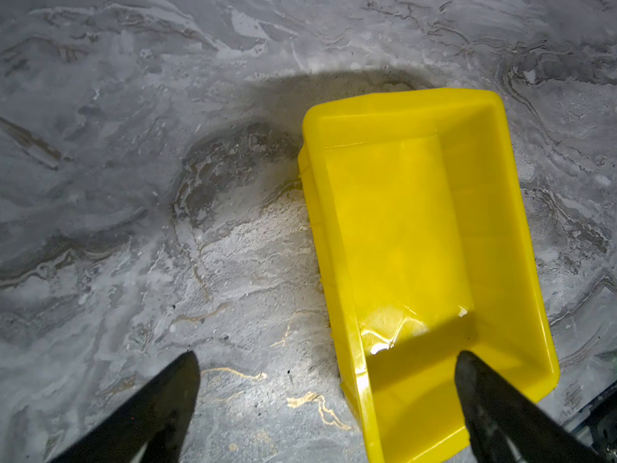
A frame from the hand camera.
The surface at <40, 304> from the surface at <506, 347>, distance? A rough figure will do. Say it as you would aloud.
three hundred eighty-five millimetres

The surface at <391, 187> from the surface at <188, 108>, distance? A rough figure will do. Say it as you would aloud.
one hundred ninety-six millimetres

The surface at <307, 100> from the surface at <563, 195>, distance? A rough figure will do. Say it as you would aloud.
three hundred fifty-four millimetres

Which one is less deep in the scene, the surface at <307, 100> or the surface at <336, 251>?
the surface at <336, 251>

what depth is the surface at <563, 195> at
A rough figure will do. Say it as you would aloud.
three hundred twenty-three millimetres

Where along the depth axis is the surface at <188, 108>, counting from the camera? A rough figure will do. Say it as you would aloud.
two hundred twenty-seven millimetres

